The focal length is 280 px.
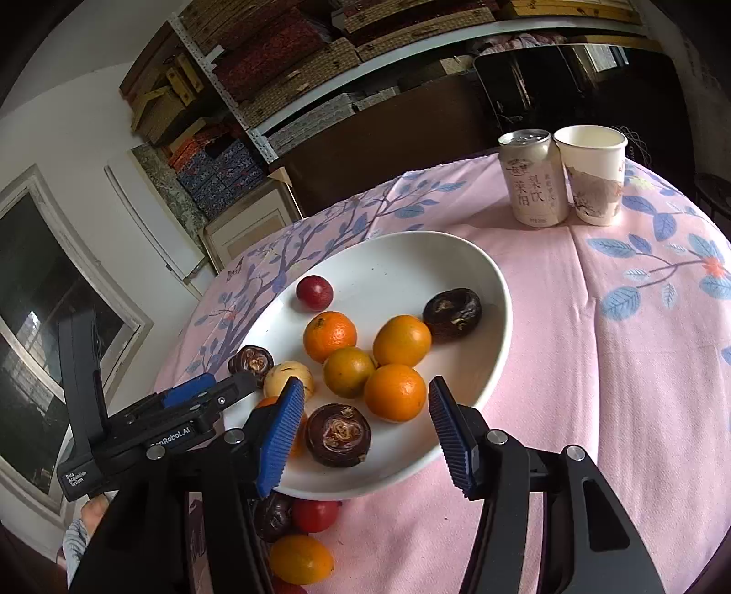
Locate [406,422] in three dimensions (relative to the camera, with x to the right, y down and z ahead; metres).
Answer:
(0.025, 0.070, 0.168)

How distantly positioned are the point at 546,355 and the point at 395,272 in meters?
0.17

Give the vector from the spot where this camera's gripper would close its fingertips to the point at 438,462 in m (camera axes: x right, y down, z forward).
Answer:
(0.040, 0.052, 0.016)

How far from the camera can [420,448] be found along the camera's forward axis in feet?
0.45

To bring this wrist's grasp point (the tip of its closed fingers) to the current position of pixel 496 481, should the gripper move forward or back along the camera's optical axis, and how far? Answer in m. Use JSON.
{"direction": "back", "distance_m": 0.073}

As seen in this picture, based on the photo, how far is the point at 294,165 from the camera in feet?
3.40

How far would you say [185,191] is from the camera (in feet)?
4.12

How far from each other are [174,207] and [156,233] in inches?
7.66

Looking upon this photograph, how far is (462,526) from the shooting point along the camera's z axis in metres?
0.11

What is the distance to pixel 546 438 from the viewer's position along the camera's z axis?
0.12m

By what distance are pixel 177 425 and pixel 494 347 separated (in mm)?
186

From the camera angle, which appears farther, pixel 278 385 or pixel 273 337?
pixel 273 337

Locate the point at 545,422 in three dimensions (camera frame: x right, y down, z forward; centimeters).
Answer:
(10.1, 6.3, 12.7)

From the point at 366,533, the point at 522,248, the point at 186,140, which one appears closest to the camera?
the point at 366,533

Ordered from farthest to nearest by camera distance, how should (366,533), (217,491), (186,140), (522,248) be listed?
(186,140) > (522,248) > (366,533) > (217,491)

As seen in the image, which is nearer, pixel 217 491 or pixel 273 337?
pixel 217 491

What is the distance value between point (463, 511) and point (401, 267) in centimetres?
22.2

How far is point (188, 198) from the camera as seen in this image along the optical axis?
128.0 cm

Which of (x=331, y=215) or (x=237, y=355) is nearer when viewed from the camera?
(x=237, y=355)

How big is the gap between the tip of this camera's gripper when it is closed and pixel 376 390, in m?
0.03

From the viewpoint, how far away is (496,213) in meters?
0.28

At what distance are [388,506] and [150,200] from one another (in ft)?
5.30

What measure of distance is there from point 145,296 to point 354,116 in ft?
4.02

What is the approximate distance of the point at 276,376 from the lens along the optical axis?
0.20 meters

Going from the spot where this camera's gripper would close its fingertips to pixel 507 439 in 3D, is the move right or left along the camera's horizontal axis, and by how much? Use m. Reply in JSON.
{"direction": "right", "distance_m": 0.041}

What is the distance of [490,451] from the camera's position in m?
0.07

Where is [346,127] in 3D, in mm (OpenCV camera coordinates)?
(-78, -697, 900)
